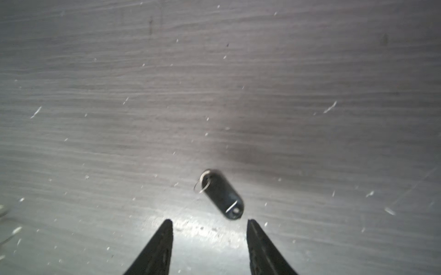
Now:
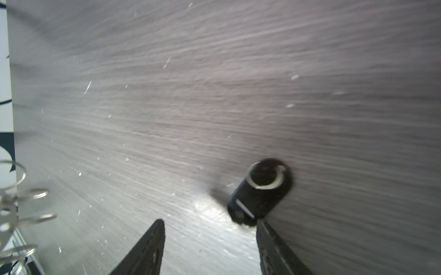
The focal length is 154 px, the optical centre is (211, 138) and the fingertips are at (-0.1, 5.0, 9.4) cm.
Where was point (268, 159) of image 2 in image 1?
[199, 165]
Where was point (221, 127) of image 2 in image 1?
[168, 147]
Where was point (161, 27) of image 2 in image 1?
[120, 74]
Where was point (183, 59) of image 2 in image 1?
[139, 100]
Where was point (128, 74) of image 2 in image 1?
[87, 105]
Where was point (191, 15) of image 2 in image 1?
[144, 71]
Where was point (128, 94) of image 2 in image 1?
[87, 121]
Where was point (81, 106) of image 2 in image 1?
[26, 130]
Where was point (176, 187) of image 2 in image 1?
[136, 193]
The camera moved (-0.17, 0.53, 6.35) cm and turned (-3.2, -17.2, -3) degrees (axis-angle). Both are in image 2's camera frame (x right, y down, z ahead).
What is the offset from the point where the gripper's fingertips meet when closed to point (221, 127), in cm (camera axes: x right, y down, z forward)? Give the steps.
Match in image 1: (168, 147)
Lens distortion: small, but non-square pixels can throw off triangulation
Depth by eye: about 10.7 cm
Right of the camera = (x - centre x) * depth / focal length = (221 - 211) * 10.7 / 154 = 0.7 cm
Down from the camera = (y - centre y) * depth / focal length = (127 - 138) * 10.7 / 154 = -0.8 cm
From the fingertips = (right, down, depth) - fingertips = (0.7, -0.8, 10.7) - (-0.1, 5.0, 9.4) = (0.8, -5.8, 1.3) cm
Would closing now pinch that exact spot? no
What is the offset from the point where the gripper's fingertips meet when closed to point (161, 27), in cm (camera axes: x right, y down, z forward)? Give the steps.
Match in image 1: (120, 74)
Lens distortion: small
With the camera's turn undone = (120, 74) rotated by (3.2, 17.2, 3) degrees = (176, 69)
Parallax in y = 69 - 27 = 42 px
Pixels from centre = 69 - 138 = -69 px
Depth = (focal length * move down - pixels from centre * move ahead) / parallax = (154 * 0.53 - (-69) * 6.35) / 42 = (81.62 - (-438.15)) / 42 = 519.77 / 42 = 12.4 cm
Right of the camera: about -4.0 cm
Down from the camera: about -8.5 cm
From the fingertips = (right, down, depth) - fingertips = (-4.0, -8.5, 12.4) - (-0.1, 5.0, 9.4) = (-3.9, -13.5, 3.0) cm
Would closing now pinch that exact spot? no
